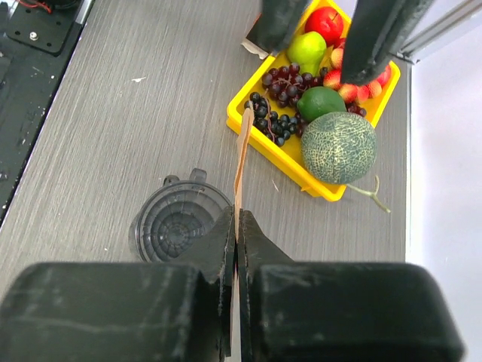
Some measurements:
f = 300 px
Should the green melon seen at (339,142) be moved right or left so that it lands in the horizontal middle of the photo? Left.
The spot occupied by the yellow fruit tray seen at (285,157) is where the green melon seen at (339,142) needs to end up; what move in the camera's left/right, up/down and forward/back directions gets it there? Left: 72 mm; down: 18 mm; forward: 52 mm.
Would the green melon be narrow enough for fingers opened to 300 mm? Yep.
